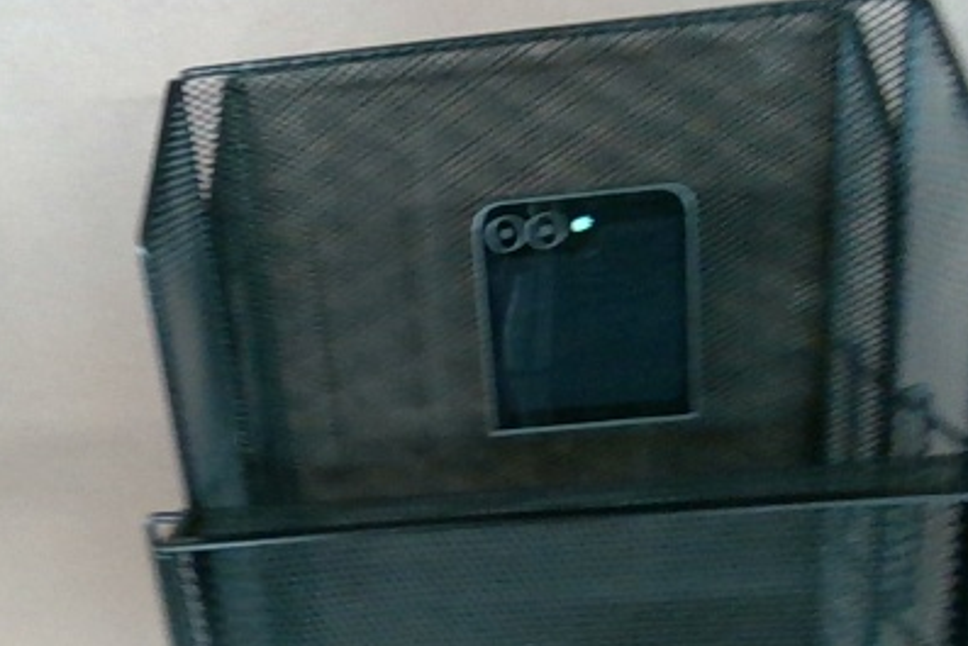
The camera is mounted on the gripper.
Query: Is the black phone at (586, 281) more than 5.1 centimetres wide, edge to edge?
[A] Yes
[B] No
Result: [A]
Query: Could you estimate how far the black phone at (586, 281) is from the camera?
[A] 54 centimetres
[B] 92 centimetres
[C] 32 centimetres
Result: [C]
